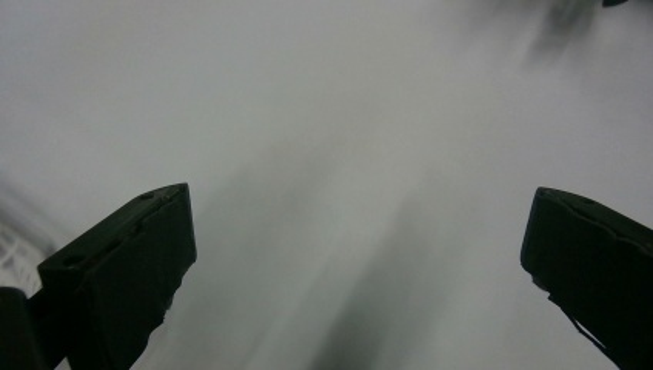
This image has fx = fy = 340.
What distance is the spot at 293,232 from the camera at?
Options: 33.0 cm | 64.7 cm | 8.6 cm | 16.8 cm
16.8 cm
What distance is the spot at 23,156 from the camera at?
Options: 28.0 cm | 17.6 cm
17.6 cm
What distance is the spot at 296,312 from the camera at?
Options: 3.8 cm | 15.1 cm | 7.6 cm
15.1 cm
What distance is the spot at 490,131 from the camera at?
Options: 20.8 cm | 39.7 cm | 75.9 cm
20.8 cm
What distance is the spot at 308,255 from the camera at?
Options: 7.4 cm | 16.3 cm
16.3 cm
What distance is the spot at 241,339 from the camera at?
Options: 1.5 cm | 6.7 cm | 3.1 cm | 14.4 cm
14.4 cm
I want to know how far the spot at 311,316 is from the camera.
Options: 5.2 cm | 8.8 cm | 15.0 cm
15.0 cm
